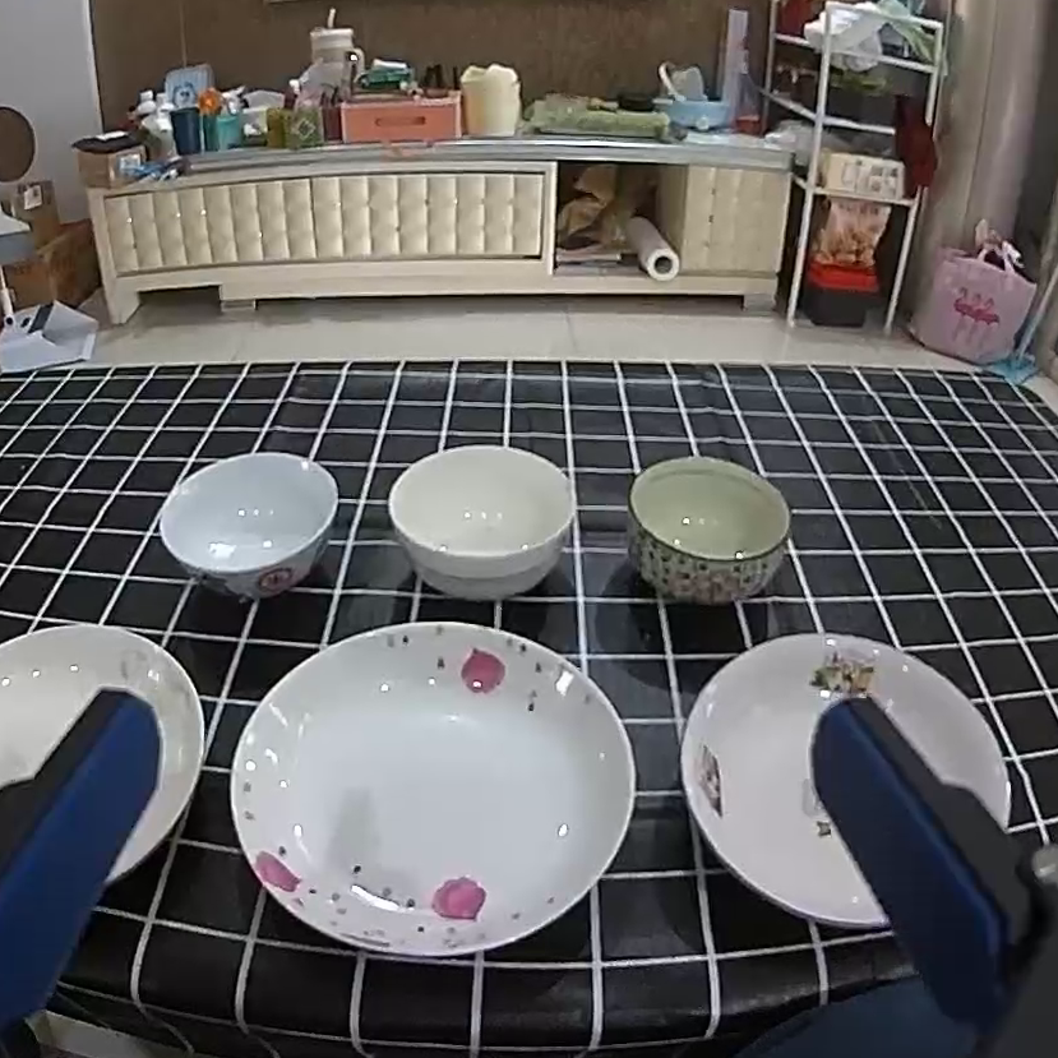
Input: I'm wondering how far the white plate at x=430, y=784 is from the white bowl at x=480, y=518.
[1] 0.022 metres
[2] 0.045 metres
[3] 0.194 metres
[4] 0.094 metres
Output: 3
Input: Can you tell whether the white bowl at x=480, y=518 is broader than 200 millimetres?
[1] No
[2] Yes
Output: 1
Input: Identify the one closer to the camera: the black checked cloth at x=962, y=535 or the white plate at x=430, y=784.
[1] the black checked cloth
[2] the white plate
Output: 2
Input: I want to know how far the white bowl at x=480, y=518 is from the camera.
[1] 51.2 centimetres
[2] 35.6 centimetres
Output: 1
